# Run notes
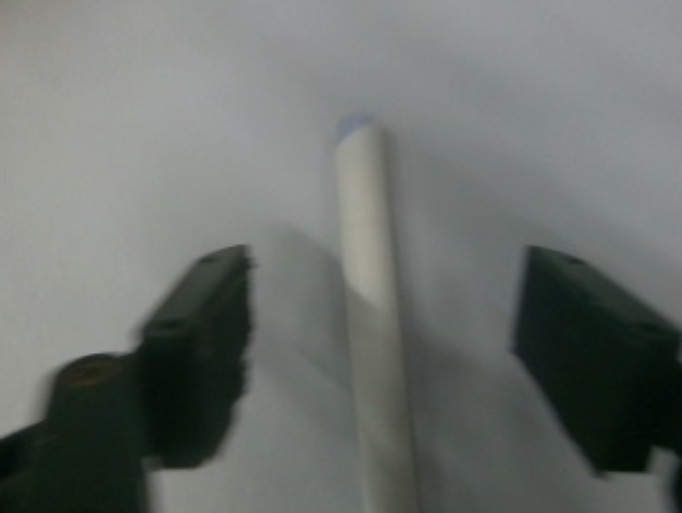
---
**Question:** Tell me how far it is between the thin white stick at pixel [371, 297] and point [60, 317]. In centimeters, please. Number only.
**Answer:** 8.6

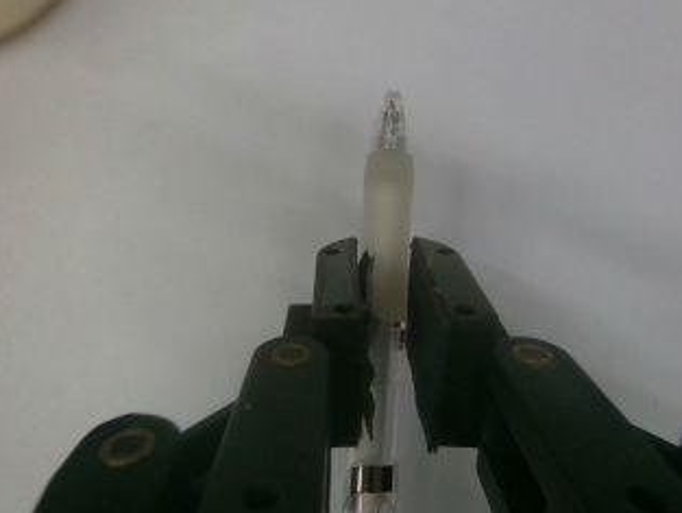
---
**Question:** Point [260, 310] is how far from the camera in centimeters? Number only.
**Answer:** 15.1

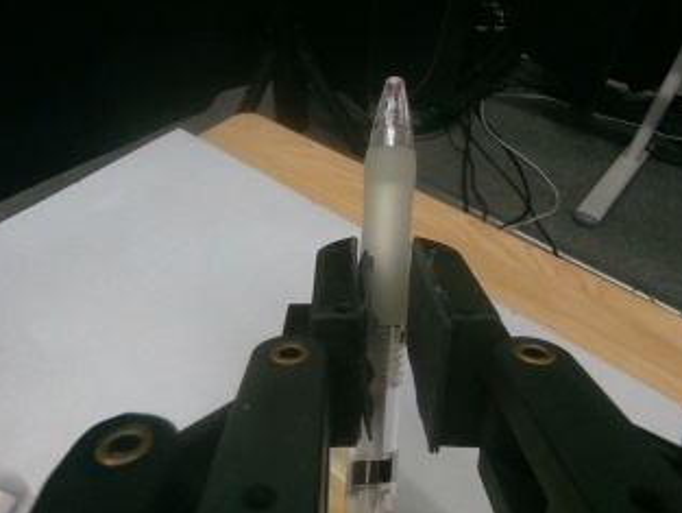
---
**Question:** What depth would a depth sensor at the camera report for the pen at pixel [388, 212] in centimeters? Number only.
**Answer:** 9.4

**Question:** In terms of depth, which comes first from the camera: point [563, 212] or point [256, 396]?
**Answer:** point [256, 396]

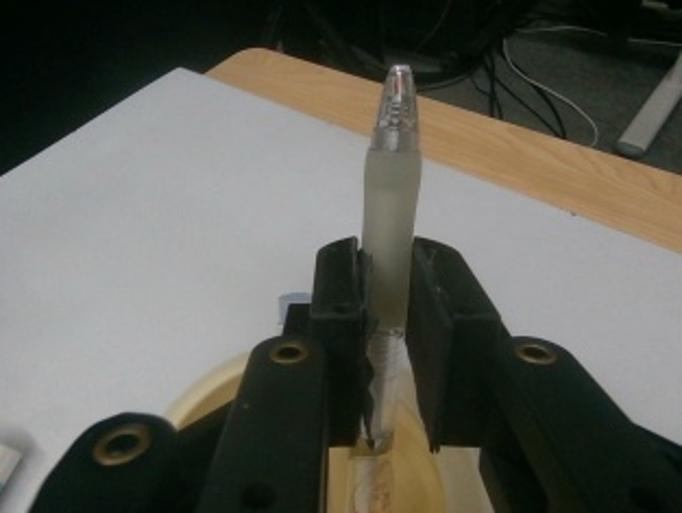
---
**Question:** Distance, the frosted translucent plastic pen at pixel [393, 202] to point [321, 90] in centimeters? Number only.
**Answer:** 39.9

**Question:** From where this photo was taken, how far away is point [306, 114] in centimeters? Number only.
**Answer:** 40.4

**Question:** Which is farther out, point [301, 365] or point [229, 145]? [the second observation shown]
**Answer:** point [229, 145]

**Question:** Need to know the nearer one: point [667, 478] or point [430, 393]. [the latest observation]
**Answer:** point [667, 478]

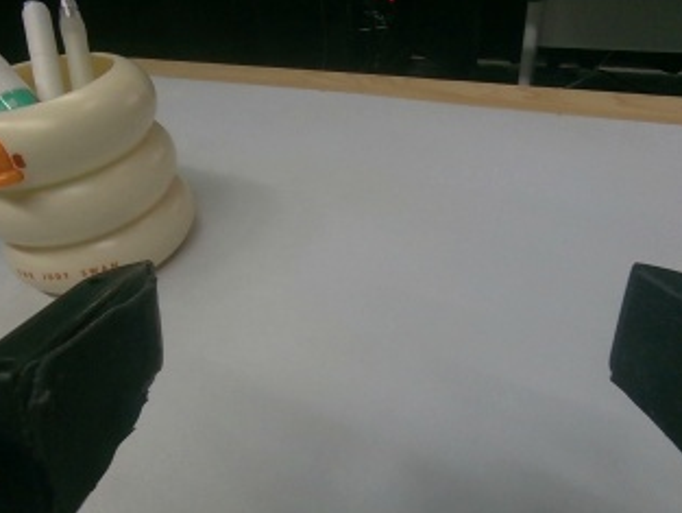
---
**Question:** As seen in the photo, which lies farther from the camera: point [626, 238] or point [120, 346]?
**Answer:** point [626, 238]

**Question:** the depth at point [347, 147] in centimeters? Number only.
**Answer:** 34.2

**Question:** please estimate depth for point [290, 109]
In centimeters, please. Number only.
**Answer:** 40.7

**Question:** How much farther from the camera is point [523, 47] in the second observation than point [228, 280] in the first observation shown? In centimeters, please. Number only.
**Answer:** 9.3

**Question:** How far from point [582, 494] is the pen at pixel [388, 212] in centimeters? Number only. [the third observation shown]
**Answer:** 5.9

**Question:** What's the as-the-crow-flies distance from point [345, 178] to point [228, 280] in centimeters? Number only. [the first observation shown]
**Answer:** 5.6

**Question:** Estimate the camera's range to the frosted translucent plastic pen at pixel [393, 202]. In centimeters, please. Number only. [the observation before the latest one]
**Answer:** 9.4

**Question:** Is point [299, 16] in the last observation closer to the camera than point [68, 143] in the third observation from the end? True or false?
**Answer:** false

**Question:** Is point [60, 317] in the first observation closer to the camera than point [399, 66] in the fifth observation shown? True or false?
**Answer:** true

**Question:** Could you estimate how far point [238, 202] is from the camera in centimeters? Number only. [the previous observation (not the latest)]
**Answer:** 34.1

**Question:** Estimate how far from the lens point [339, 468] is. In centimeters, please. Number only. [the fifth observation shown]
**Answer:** 16.5

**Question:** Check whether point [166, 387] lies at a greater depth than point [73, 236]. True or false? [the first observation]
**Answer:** false

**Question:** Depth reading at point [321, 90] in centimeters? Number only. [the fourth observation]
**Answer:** 46.2

